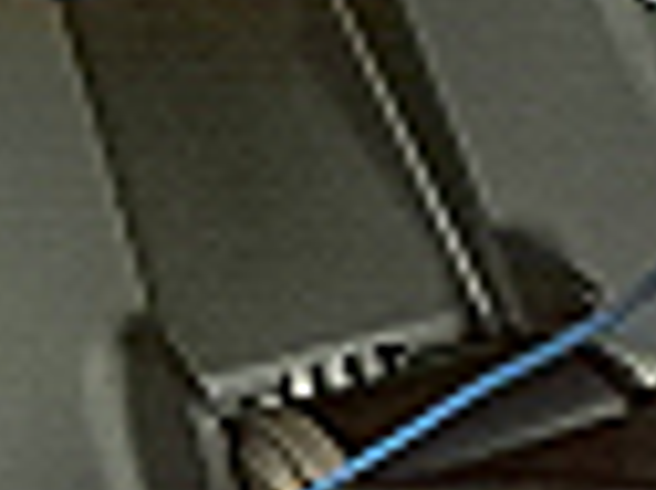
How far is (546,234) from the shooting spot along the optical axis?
0.535m

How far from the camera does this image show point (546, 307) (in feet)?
1.708

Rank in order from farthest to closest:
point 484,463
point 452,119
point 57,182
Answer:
1. point 452,119
2. point 57,182
3. point 484,463

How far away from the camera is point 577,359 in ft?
1.327

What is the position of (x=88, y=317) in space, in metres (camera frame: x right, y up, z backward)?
(-0.108, -0.033, -0.418)

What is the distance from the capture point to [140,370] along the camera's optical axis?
1.369ft

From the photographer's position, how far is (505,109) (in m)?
0.549

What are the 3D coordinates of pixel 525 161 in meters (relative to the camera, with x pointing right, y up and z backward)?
(0.103, 0.045, -0.544)

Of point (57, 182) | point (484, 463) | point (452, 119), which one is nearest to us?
point (484, 463)

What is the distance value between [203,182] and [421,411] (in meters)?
0.183

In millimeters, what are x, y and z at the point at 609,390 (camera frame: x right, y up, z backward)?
(102, -55, -385)

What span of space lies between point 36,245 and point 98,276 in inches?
1.28

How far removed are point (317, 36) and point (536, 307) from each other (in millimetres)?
192

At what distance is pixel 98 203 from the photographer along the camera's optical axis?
436 mm

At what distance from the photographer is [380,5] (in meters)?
0.551

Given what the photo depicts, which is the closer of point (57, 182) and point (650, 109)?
point (57, 182)

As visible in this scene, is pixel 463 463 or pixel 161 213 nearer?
pixel 463 463

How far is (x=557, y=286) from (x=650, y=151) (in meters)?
0.112

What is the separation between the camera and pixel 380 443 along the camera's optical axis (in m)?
0.353

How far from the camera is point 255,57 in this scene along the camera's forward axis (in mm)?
534

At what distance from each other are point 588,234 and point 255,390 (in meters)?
0.207

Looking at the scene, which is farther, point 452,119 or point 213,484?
point 452,119

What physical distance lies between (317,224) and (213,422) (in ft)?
0.510
